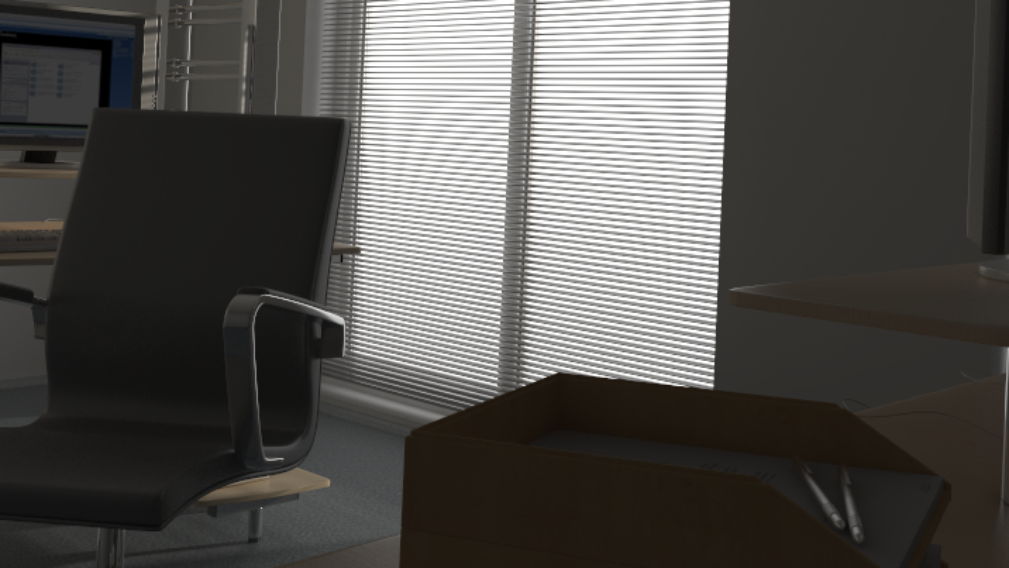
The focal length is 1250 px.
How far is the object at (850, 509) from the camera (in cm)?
79.4
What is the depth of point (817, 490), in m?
0.81
